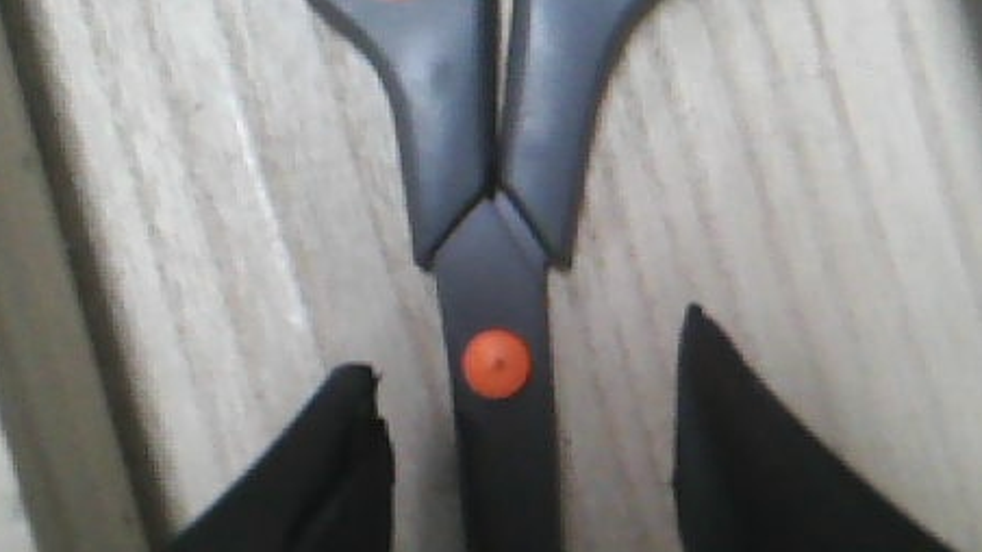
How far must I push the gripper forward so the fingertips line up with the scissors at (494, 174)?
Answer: 5.2 centimeters
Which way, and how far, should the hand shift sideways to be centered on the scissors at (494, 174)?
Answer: 0.7 centimeters left
